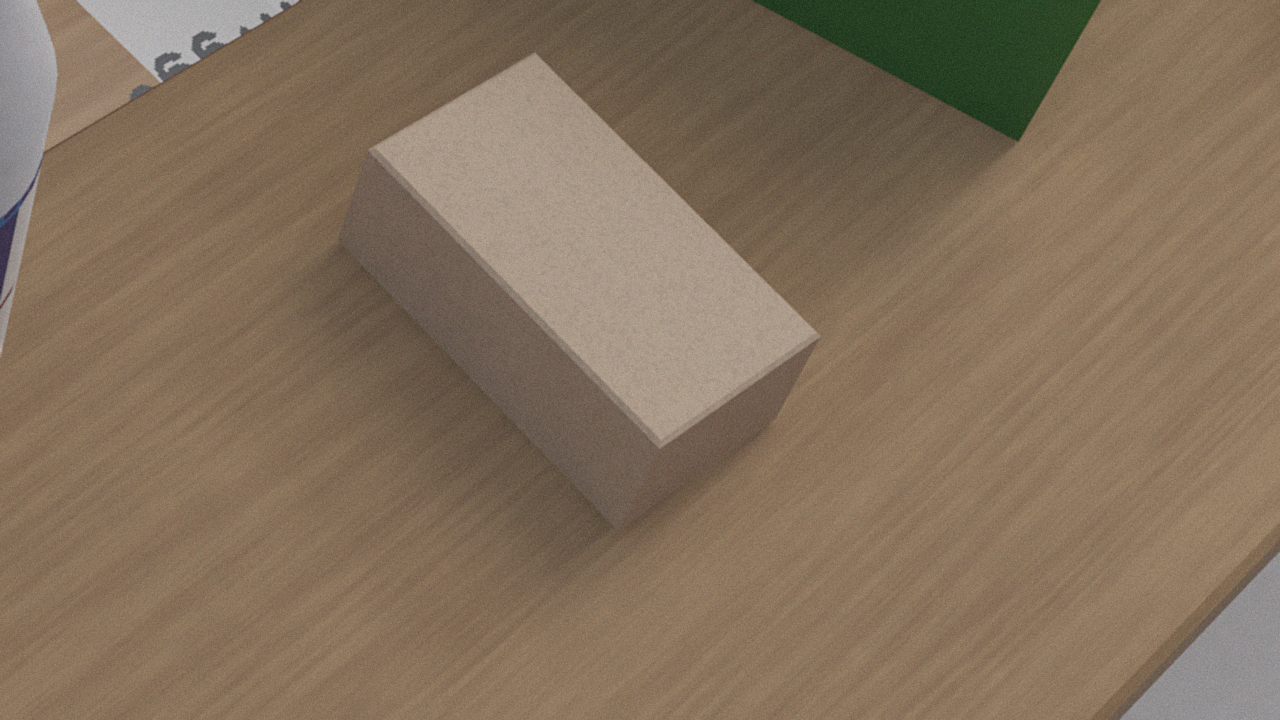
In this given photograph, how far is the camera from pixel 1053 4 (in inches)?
23.05

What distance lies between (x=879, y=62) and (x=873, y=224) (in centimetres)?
3.6

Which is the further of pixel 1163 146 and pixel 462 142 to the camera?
pixel 1163 146

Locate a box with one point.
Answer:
(575, 288)

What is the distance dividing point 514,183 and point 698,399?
1.88 inches

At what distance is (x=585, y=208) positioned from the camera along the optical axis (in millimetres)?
542

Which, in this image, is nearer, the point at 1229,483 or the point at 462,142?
the point at 462,142

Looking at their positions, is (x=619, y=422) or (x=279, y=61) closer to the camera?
(x=619, y=422)

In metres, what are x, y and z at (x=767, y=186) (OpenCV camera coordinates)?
(0.022, -0.030, 0.590)

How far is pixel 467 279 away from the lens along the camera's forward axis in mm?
535

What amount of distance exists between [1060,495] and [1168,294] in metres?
0.053

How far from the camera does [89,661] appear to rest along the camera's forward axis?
0.501 metres

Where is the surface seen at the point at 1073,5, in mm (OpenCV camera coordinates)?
(75, -62, 584)

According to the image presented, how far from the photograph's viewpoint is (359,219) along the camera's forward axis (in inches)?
21.62

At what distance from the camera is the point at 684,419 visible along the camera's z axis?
0.523 meters

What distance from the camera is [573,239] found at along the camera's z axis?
1.764ft

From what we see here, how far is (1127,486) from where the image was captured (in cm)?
57.4

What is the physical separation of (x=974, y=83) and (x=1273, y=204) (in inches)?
2.46
